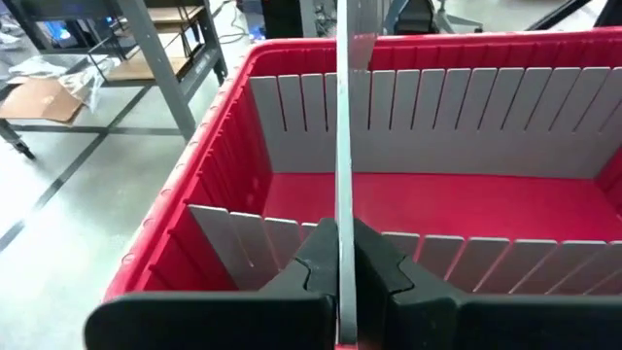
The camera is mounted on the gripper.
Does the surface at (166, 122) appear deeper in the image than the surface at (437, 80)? Yes
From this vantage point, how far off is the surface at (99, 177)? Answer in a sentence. Along the camera's viewing axis, the surface at (99, 177) is 1.82 meters out.
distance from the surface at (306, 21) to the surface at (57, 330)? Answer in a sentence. The distance separating the surface at (306, 21) and the surface at (57, 330) is roughly 2.18 meters.
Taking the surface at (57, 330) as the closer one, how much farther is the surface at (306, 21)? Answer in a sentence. The depth gap between the surface at (57, 330) and the farther surface at (306, 21) is 0.99 meters.
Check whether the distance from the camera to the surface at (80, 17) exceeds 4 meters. No
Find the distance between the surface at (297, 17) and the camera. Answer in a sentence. Along the camera's viewing axis, the surface at (297, 17) is 2.25 meters out.
